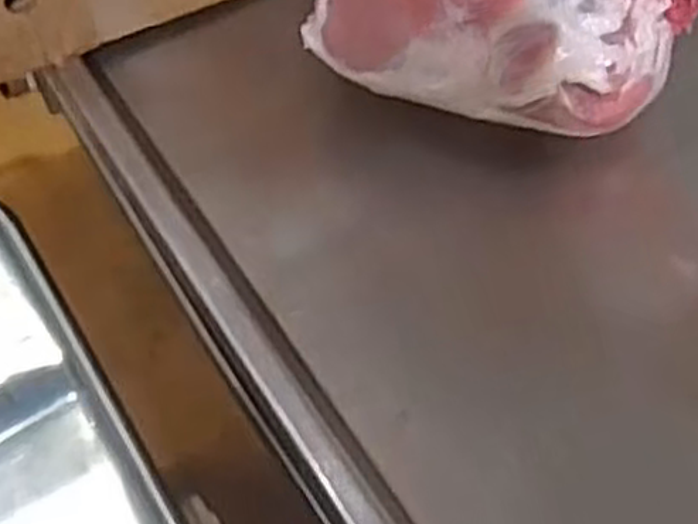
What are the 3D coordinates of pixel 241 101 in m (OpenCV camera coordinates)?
(-0.105, -0.164, 1.009)

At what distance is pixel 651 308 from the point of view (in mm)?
826

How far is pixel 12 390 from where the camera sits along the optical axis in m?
1.354

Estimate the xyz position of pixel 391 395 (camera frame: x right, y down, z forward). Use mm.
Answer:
(36, 100, 785)

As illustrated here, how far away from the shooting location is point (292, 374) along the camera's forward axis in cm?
78.3

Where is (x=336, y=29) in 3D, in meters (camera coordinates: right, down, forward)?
(-0.009, -0.195, 0.818)

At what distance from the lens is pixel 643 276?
0.849 m

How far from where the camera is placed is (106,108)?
0.918m

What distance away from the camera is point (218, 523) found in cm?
129.6

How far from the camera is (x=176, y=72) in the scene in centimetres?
100.7

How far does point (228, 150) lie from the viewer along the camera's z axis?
3.296 feet

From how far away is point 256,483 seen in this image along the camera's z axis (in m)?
1.311
